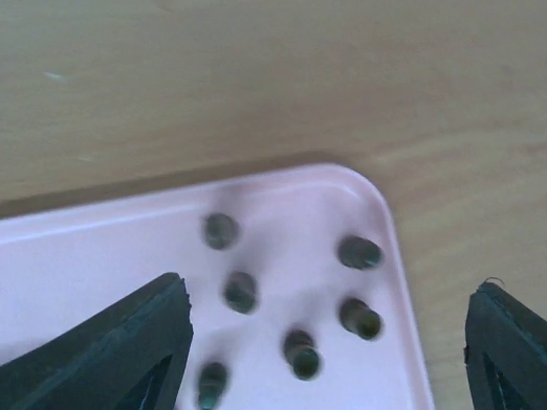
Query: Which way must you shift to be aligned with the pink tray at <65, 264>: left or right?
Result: left
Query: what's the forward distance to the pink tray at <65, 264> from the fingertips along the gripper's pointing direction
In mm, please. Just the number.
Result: 79
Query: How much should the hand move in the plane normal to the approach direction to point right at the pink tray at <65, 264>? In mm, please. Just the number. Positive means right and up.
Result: [-127, -58]
